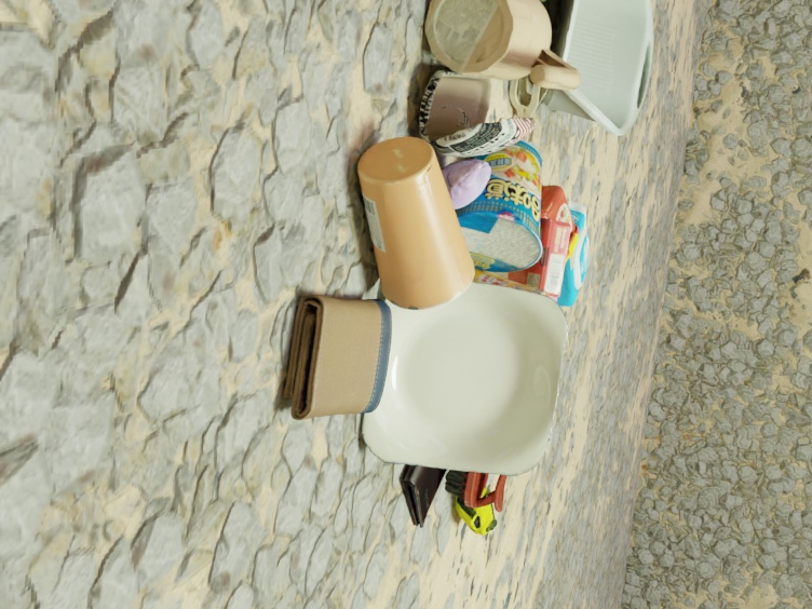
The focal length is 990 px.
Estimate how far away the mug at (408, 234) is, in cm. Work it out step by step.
Edges: (397, 136), (433, 306)
Actual span: about 13.5 cm
Span in pixels = sqrt((433 - 397)^2 + (306 - 136)^2) = 174 px
Depth = focal length * actual span / span in pixels = 990 * 13.5 / 174 = 76.8 cm
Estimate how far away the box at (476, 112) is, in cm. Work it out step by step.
Edges: (417, 121), (534, 122)
Actual span: about 10.5 cm
Span in pixels = sqrt((534 - 417)^2 + (122 - 121)^2) = 117 px
Depth = focal length * actual span / span in pixels = 990 * 10.5 / 117 = 88.8 cm
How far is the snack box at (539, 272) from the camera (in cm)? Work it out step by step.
Edges: (476, 273), (559, 292)
Actual span: about 8.9 cm
Span in pixels = sqrt((559 - 476)^2 + (292 - 273)^2) = 85 px
Depth = focal length * actual span / span in pixels = 990 * 8.9 / 85 = 103.7 cm
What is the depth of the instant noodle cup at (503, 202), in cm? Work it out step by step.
Edges: (503, 148), (503, 272)
Actual span: about 12.1 cm
Span in pixels = 272 - 148 = 124 px
Depth = focal length * actual span / span in pixels = 990 * 12.1 / 124 = 96.6 cm
